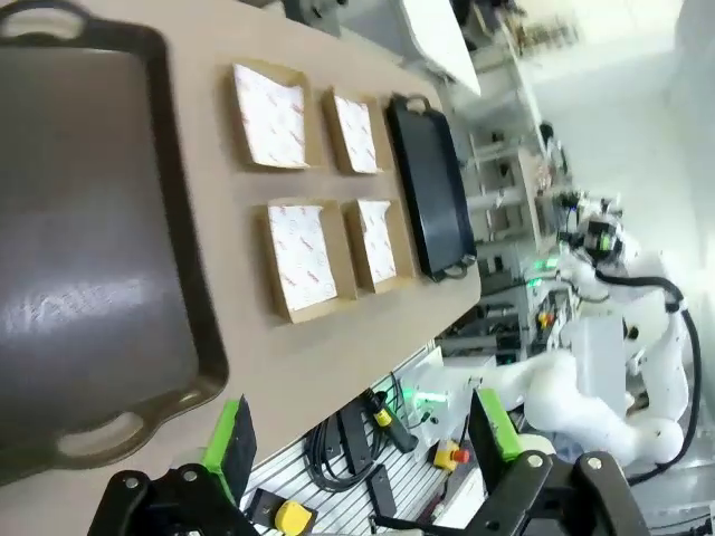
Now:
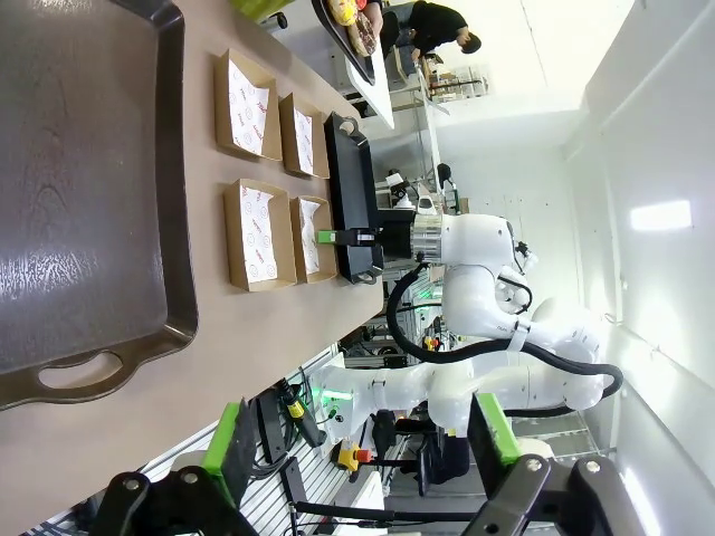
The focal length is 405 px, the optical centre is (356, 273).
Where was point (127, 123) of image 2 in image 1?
[120, 173]
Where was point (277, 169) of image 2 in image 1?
[329, 173]
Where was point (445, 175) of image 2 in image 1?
[547, 135]
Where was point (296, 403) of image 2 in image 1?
[382, 411]
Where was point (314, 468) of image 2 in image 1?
[405, 473]
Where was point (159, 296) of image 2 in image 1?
[183, 348]
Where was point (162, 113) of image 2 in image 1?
[160, 152]
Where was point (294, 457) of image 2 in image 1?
[382, 465]
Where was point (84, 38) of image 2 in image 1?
[54, 99]
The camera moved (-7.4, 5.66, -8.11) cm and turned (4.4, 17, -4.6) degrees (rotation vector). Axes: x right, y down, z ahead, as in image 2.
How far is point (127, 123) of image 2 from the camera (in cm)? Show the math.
Match in image 1: (120, 173)
Lens distortion: too large to triangulate
Depth: about 33.7 cm
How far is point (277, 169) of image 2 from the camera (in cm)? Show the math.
Match in image 1: (329, 173)
Lens distortion: small
Without the rotation = (329, 173) rotated by (-4.4, -17, 4.6) degrees = (211, 193)
Shift in x = 211 - 277 = -66 px
Pixels from centre = 211 - 356 = -145 px
Depth = (focal length * move right - pixels from centre * move ahead) / shift = (405 * (-7.4) - (-145) * (-8.11)) / (-66) = (-2997 - 1175.95) / (-66) = -4172.95 / (-66) = 63.2 cm
